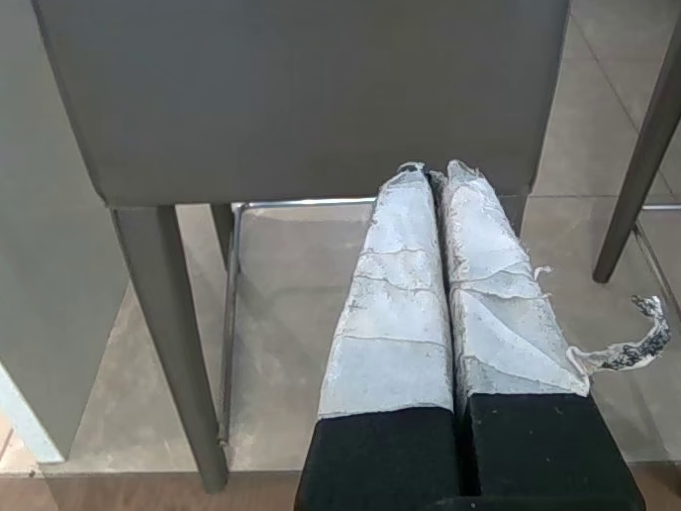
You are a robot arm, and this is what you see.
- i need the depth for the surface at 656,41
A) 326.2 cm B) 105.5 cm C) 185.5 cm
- C
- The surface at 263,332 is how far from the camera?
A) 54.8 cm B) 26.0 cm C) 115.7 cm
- C
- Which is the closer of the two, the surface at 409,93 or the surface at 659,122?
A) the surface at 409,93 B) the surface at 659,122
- A
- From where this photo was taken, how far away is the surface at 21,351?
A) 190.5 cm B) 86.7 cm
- B
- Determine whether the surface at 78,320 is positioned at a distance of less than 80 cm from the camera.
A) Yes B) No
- B
